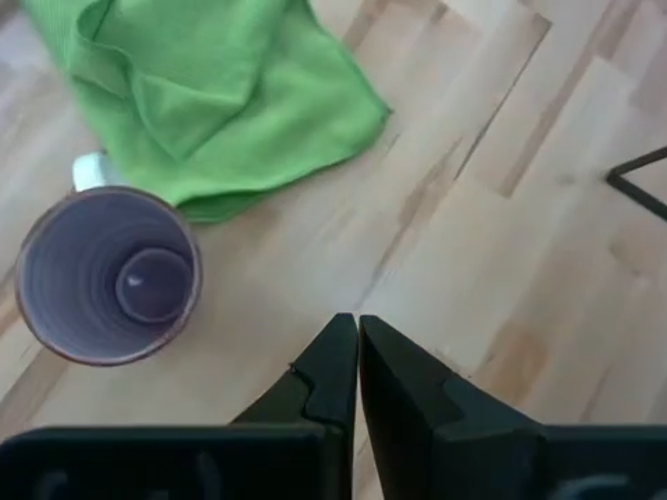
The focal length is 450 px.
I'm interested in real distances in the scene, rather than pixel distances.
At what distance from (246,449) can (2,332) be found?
1.104ft

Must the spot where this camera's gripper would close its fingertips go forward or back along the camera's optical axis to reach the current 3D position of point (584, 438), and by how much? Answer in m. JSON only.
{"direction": "back", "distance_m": 0.074}

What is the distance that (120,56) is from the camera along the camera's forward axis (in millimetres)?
289

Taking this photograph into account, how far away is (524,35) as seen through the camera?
1.237ft

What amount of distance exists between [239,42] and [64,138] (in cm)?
14.2

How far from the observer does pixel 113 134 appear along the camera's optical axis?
0.30 meters

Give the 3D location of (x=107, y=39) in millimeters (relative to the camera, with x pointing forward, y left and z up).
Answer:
(305, 157, 146)

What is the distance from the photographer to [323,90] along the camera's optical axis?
12.95 inches

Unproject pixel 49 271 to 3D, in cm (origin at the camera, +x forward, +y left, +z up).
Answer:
(21.7, 14.2, -1.1)

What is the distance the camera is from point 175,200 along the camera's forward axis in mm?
298

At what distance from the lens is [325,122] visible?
331 millimetres

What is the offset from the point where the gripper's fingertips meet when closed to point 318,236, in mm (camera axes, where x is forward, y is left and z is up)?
(220, 17, 30)

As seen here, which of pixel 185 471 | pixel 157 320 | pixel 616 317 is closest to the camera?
pixel 185 471

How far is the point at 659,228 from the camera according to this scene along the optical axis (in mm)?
371

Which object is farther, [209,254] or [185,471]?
[209,254]

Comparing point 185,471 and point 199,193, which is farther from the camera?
point 199,193

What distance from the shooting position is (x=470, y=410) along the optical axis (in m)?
0.06

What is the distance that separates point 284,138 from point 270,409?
0.28m

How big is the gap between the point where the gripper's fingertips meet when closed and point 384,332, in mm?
17

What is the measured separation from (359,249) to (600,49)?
10.70 inches

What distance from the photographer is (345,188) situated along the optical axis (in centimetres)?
33.7

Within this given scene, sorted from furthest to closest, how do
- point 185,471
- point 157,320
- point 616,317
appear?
point 616,317
point 157,320
point 185,471

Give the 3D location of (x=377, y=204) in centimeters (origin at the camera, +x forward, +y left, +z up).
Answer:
(33.9, -3.2, 3.4)

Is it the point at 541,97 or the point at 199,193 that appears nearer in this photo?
the point at 199,193

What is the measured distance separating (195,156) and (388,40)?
0.18 m

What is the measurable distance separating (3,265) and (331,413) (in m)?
0.33

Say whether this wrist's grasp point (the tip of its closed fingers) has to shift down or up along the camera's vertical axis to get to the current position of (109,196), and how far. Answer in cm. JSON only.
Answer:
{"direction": "up", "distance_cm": 4.6}
